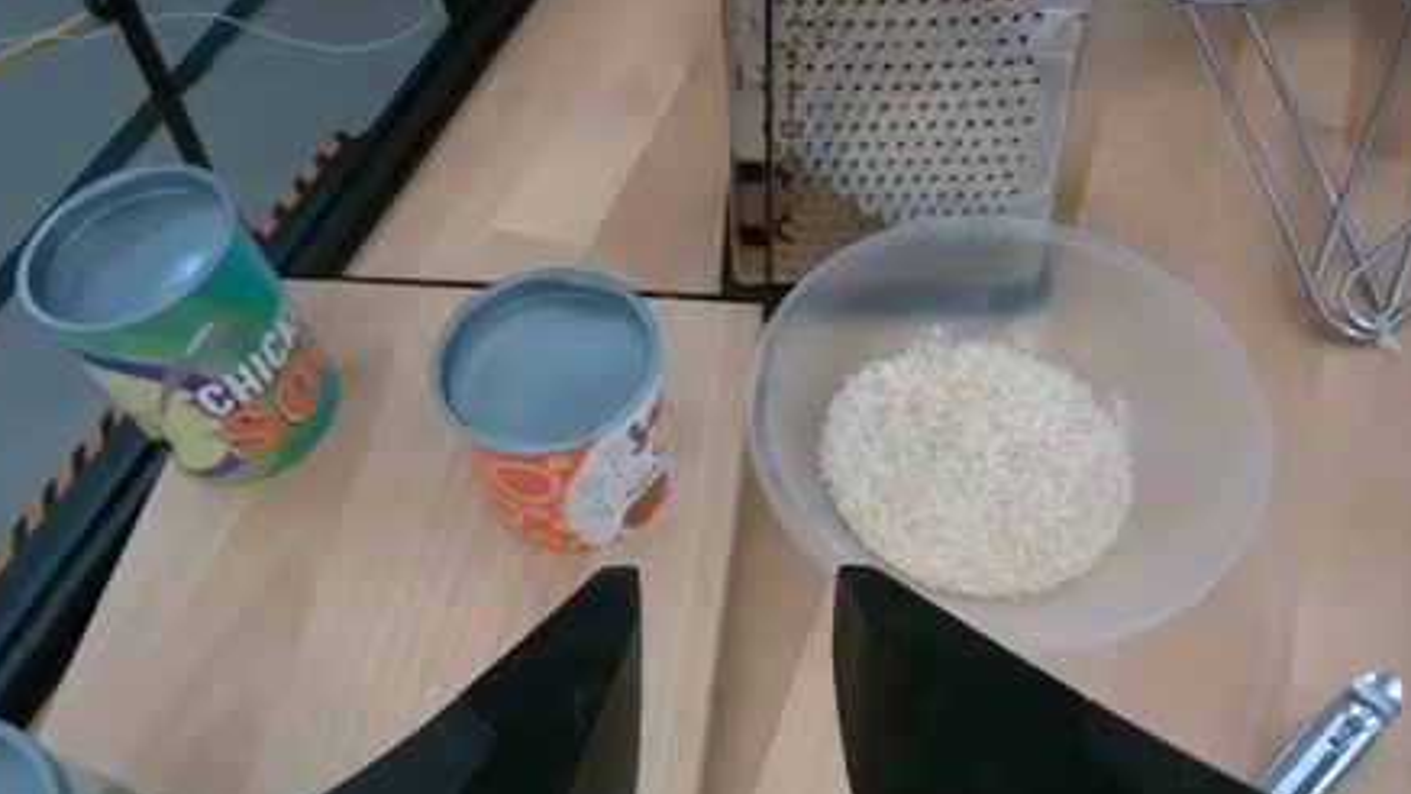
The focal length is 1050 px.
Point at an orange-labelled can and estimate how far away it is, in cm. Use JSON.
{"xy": [556, 398], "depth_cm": 29.2}
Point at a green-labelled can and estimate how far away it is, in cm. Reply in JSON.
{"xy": [175, 317], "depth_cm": 28.7}
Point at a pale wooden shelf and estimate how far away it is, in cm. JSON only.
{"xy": [401, 559], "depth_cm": 32.7}
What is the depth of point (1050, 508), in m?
0.345
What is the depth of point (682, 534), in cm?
32.0
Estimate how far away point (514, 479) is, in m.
0.290
